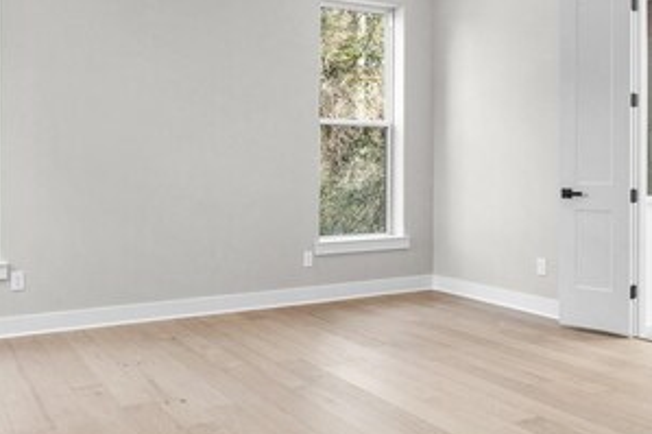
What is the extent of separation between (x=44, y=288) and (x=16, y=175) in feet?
2.39

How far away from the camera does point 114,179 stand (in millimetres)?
4447

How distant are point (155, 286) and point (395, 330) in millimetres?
1623

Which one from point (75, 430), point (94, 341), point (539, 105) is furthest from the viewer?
point (539, 105)

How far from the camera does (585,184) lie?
464cm

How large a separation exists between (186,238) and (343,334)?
1.27 m

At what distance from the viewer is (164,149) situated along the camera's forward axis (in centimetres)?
464

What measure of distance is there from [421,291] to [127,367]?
9.58 feet

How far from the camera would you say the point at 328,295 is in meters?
5.44

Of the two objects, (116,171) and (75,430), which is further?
(116,171)

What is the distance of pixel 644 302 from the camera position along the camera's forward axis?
455 cm

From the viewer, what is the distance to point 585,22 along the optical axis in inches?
181

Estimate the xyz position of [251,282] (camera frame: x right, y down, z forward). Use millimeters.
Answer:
(-554, 472, 5082)

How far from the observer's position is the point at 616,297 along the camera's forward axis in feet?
14.8

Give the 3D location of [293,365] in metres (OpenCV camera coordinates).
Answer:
(-0.18, 0.79, 3.75)

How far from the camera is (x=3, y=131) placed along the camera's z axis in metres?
4.04

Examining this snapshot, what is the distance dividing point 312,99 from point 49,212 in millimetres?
2147

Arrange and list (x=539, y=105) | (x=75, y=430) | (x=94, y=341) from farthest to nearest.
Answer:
(x=539, y=105) > (x=94, y=341) > (x=75, y=430)

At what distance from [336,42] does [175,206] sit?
193cm

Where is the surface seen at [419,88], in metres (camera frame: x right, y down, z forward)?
(0.78, -1.09, 5.87)

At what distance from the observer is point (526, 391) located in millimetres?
3409

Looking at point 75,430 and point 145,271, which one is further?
point 145,271

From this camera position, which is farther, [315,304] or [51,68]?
[315,304]
